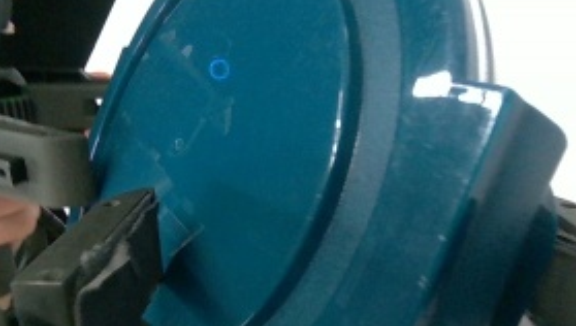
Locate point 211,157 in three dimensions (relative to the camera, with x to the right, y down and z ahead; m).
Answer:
(-0.019, -0.001, 0.115)

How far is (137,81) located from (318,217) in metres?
0.105

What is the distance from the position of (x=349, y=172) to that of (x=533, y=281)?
37mm

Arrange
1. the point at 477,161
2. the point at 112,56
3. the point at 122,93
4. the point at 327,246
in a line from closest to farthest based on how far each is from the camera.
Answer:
the point at 477,161 → the point at 327,246 → the point at 122,93 → the point at 112,56

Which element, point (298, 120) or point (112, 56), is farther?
point (112, 56)

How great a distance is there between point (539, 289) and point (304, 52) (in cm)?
6.7

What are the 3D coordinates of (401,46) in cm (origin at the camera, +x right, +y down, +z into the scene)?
(2.0, -2.0, 8.0)

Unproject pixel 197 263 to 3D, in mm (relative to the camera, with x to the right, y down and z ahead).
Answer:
(-21, 23, 101)

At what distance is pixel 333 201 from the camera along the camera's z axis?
0.277ft

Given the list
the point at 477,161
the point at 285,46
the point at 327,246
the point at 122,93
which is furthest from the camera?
the point at 122,93

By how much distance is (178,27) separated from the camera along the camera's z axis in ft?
0.486

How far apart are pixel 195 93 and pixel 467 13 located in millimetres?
79

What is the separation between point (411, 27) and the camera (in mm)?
79

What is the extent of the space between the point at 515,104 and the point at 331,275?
4.1cm

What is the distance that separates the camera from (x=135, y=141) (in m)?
0.151

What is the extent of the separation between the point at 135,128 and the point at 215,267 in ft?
0.234

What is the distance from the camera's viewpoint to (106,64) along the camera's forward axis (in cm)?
40.5

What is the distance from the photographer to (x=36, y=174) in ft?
0.442

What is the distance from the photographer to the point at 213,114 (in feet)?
0.393

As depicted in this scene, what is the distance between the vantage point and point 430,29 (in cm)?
7.6

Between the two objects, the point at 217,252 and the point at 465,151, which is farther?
the point at 217,252

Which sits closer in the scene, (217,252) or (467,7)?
(467,7)

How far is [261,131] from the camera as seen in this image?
104 millimetres
